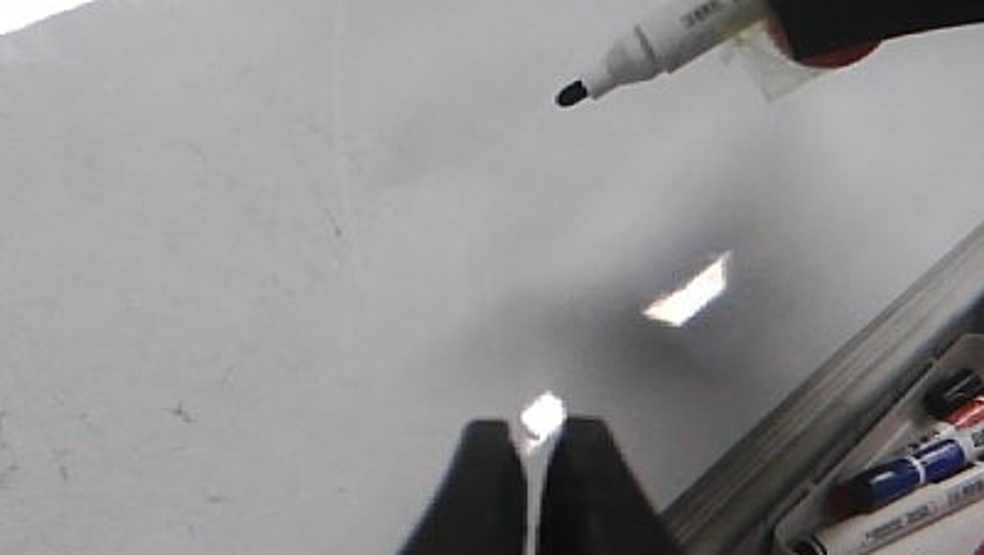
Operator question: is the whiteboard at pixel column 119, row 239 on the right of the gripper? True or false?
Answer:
False.
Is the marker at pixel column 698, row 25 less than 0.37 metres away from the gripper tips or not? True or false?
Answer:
True.
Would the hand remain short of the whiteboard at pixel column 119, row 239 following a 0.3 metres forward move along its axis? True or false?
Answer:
False.
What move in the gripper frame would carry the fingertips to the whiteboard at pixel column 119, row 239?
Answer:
Left 0.091 metres / down 0.039 metres / forward 0.152 metres.
